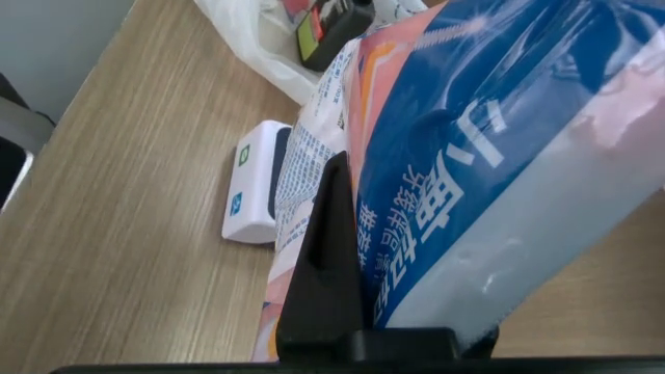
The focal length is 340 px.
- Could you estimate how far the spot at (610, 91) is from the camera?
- Approximately 0.044 m.
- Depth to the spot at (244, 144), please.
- Approximately 0.297 m.
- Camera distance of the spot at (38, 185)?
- Approximately 0.220 m.
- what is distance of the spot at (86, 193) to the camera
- Approximately 0.234 m.
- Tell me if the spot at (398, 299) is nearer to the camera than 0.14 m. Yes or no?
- Yes.
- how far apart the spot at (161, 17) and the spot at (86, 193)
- Approximately 0.183 m.
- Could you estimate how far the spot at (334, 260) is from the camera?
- Approximately 0.081 m.
